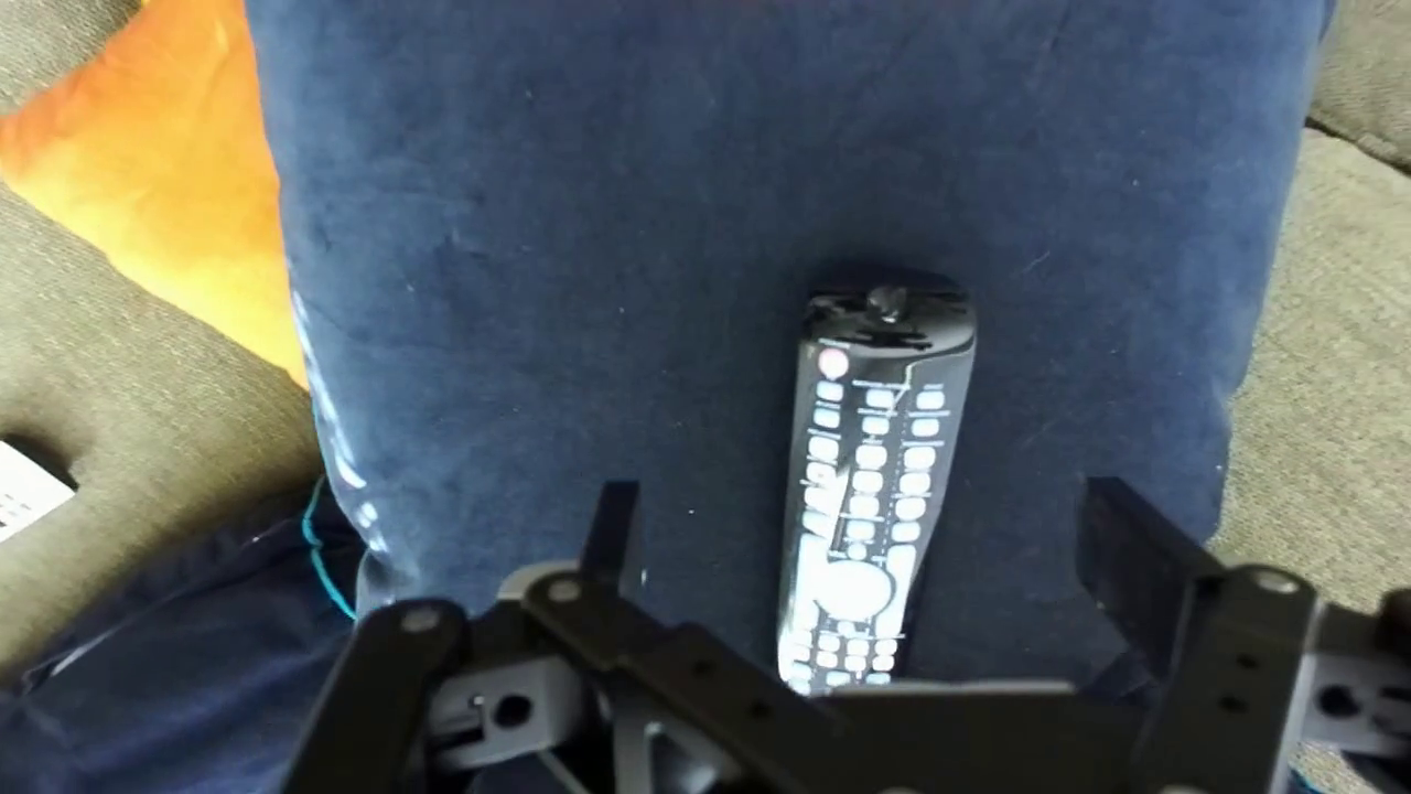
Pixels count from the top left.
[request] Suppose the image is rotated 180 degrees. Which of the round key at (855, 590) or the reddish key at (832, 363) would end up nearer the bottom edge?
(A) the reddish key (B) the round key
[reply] A
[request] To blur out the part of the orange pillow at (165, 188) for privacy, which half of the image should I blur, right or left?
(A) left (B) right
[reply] A
